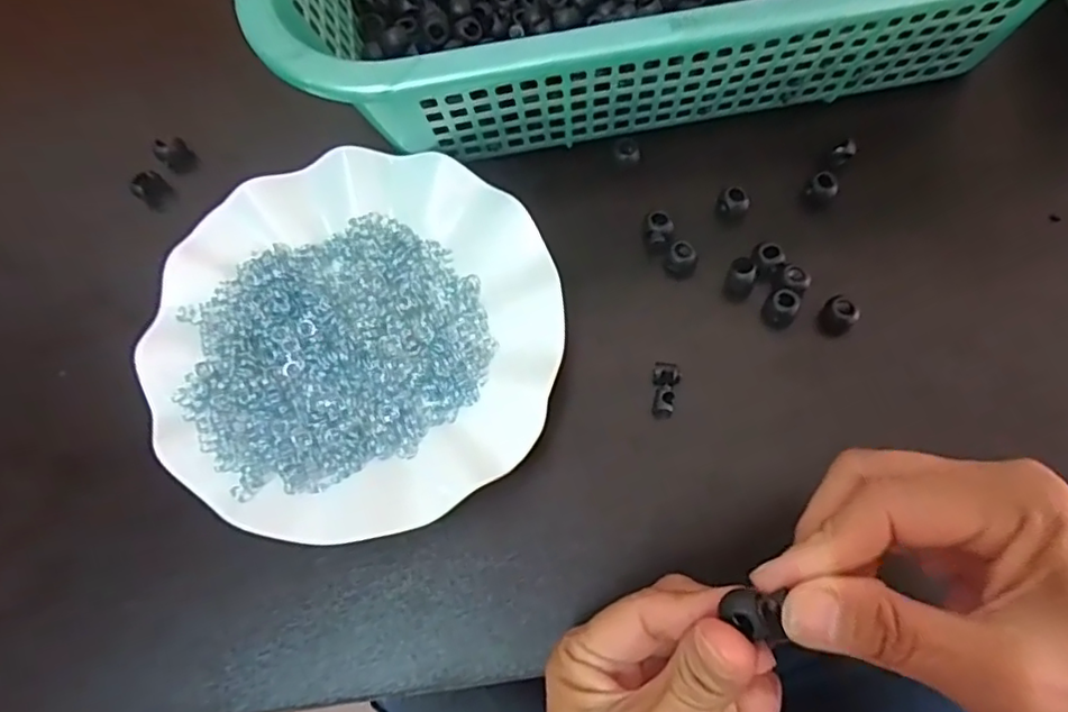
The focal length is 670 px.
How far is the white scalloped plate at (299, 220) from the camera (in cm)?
31.0
